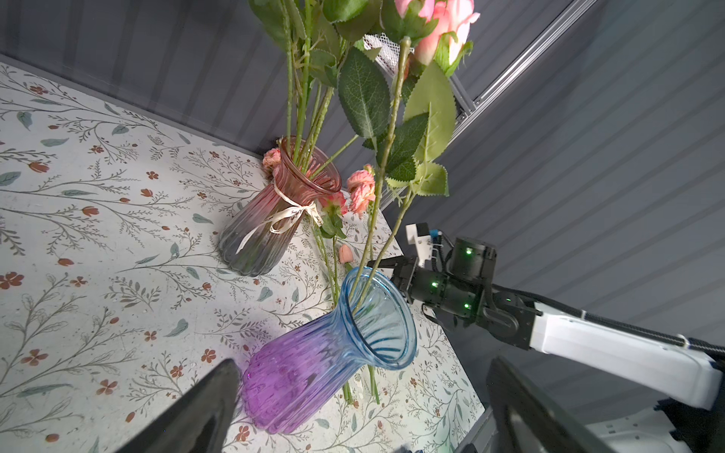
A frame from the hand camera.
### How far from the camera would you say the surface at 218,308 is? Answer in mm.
368

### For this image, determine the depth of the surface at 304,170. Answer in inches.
14

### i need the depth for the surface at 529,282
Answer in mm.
706

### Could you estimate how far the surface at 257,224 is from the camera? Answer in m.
0.37

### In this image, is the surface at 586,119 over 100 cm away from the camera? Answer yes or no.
no

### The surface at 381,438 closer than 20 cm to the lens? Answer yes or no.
no

